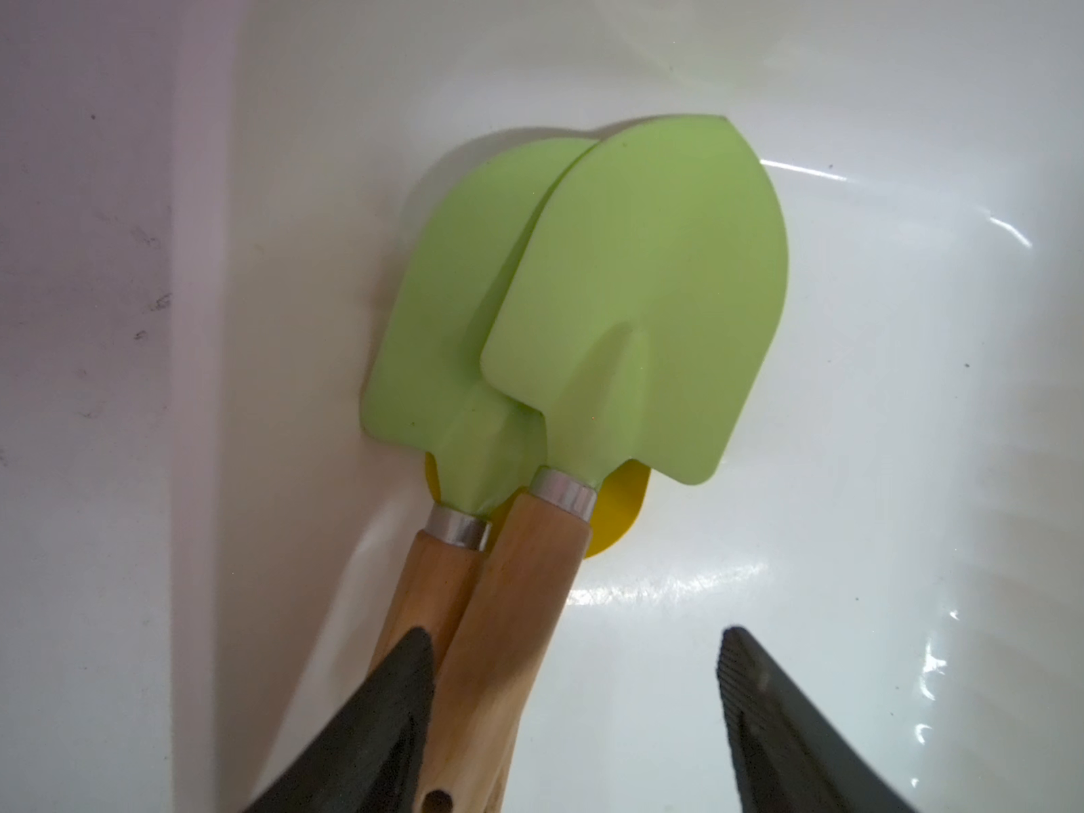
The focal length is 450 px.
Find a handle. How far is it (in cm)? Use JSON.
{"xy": [520, 594], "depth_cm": 11.1}
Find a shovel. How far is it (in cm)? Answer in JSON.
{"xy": [637, 317], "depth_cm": 12.2}
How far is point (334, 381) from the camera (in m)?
0.137
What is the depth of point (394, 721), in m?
0.076
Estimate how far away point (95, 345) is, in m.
0.129
